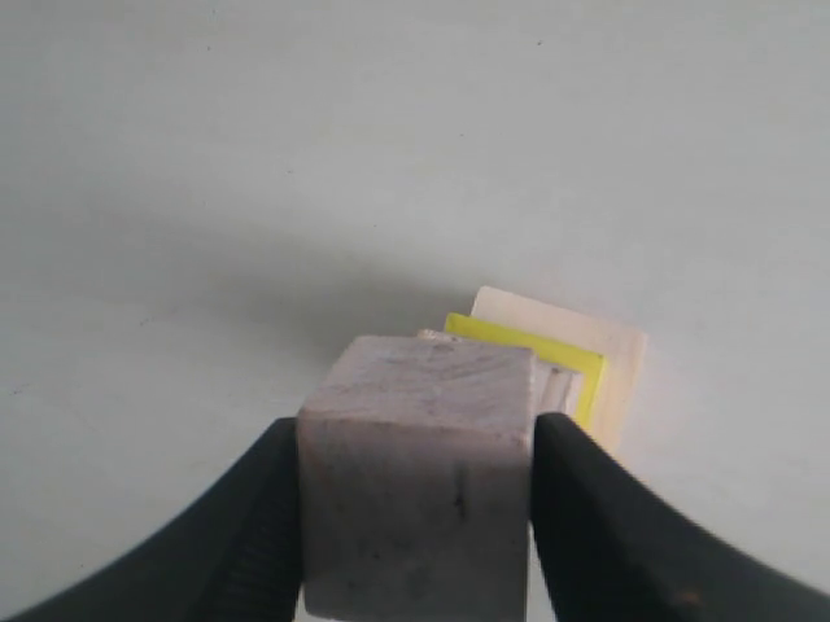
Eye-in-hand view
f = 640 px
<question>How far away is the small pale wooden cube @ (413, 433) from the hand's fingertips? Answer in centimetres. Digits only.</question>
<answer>2.4</answer>
